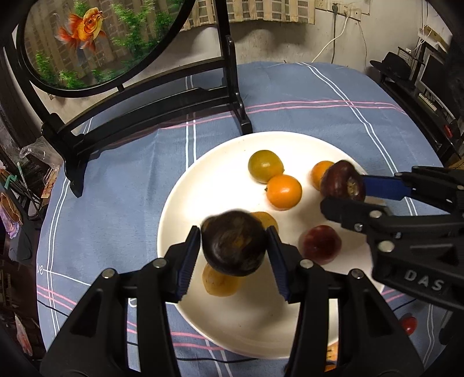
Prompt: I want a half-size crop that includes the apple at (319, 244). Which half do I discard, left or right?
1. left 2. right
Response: 1.

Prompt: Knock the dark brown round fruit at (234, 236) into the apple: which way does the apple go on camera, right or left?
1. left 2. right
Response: 2.

